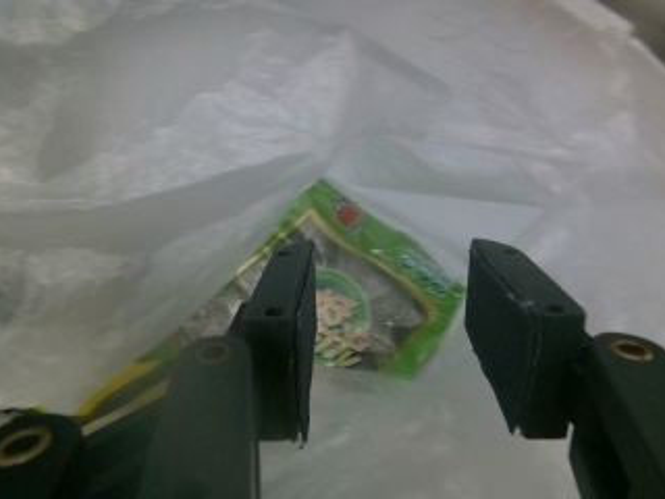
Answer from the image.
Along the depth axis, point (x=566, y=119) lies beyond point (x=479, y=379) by 86 millimetres.
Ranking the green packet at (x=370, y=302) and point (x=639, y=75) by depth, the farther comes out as point (x=639, y=75).
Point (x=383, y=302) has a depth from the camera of 230 millimetres.
